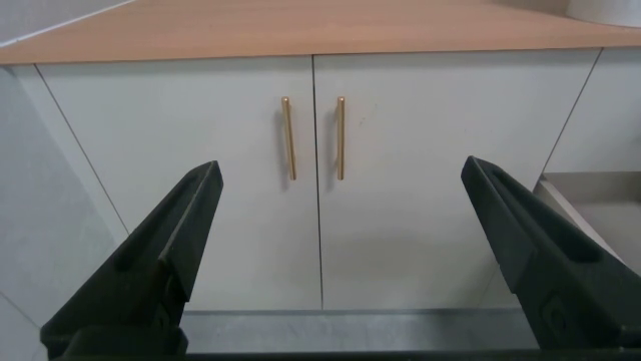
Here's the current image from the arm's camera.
[request] Let me know the depth of the white cabinet doors at x=321, y=181.
[reply] 598mm
[request] Estimate the camera's range to the spot at x=169, y=169.
[reply] 577mm
[request] Seen from the camera, which is farther off, the spot at x=391, y=48 or the spot at x=448, y=21?
[reply] The spot at x=448, y=21
[request] camera to the spot at x=410, y=297 distance pls
[reply] 839mm
[request] So how far away from us is the spot at x=447, y=185 in this picture?
[reply] 606mm
[request] Measure the straight-line distance from the spot at x=391, y=48 to the white cabinet doors at x=321, y=181.
[reply] 256mm
[request] Depth of the spot at x=95, y=65 from the viewer?
[reply] 461mm
